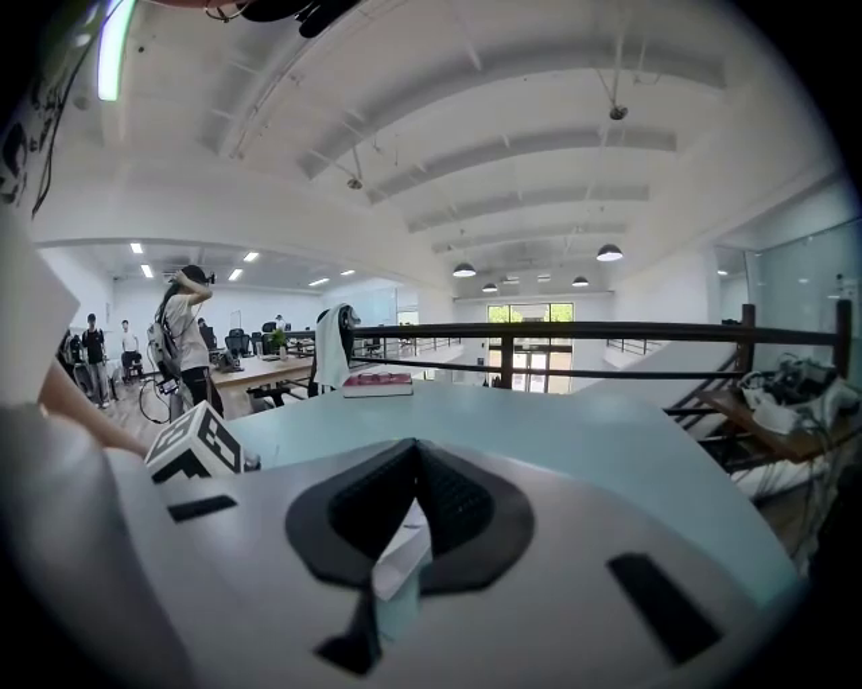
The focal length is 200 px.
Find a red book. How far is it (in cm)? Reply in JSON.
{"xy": [377, 382], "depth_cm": 82.2}
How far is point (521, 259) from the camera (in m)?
6.152
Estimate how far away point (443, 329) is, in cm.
113.0
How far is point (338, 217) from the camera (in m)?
3.496
